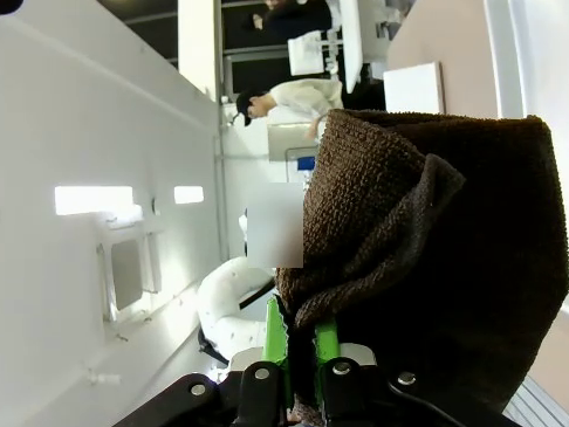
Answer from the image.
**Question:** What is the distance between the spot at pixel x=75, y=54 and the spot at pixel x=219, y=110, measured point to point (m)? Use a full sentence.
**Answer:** In the real scene, the spot at pixel x=75, y=54 and the spot at pixel x=219, y=110 are separated by 3.58 meters, point to point.

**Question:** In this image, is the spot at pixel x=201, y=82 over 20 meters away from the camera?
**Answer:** no

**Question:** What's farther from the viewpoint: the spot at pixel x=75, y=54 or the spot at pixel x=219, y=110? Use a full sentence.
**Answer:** Of the spot at pixel x=75, y=54 and the spot at pixel x=219, y=110, the camera is farther from the spot at pixel x=219, y=110.

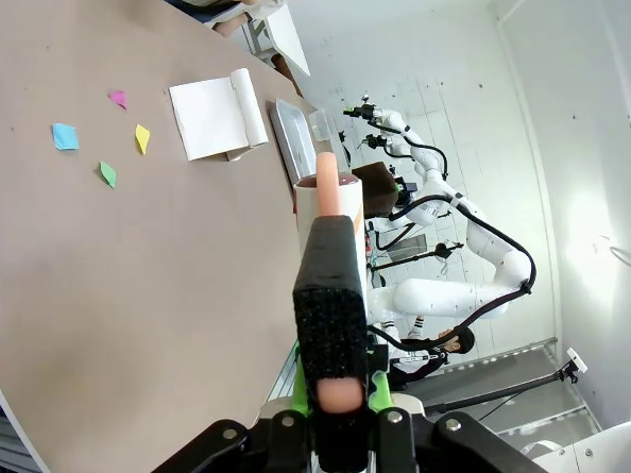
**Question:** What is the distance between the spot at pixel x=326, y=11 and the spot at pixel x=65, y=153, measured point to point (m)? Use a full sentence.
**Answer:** In the real scene, the spot at pixel x=326, y=11 and the spot at pixel x=65, y=153 are separated by 3.69 meters, point to point.

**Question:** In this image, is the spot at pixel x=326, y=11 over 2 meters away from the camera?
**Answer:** yes

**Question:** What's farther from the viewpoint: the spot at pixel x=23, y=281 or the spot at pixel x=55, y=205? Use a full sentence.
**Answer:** Of the spot at pixel x=23, y=281 and the spot at pixel x=55, y=205, the camera is farther from the spot at pixel x=55, y=205.

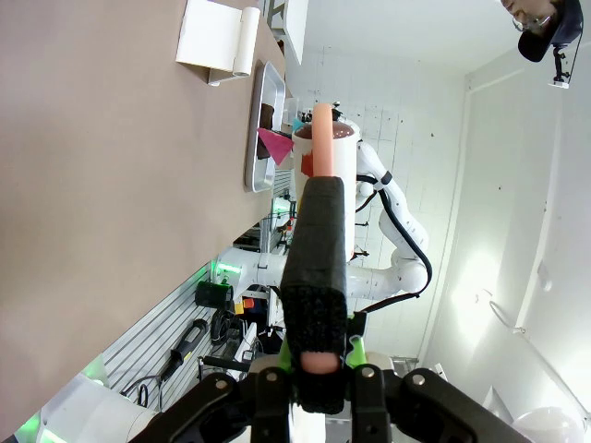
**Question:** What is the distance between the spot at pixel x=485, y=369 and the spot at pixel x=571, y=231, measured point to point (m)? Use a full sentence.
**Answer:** In the real scene, the spot at pixel x=485, y=369 and the spot at pixel x=571, y=231 are separated by 1.47 meters, point to point.

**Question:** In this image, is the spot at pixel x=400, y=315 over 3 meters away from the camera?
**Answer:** yes

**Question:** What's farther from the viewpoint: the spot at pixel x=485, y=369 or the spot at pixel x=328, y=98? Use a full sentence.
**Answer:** Of the spot at pixel x=485, y=369 and the spot at pixel x=328, y=98, the camera is farther from the spot at pixel x=328, y=98.

